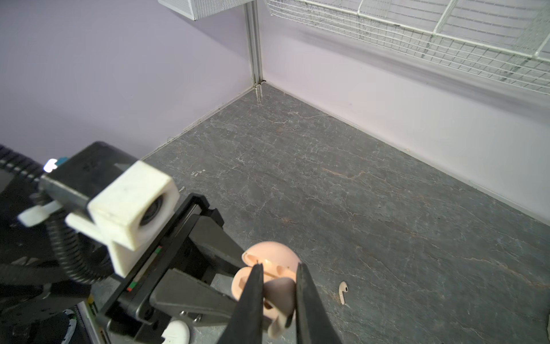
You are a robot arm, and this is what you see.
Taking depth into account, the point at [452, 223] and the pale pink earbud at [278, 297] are 51.0 centimeters apart.
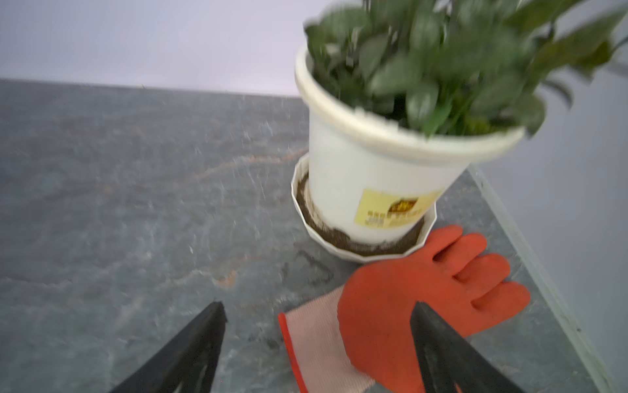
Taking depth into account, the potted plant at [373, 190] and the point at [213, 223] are 17.2 centimeters apart.
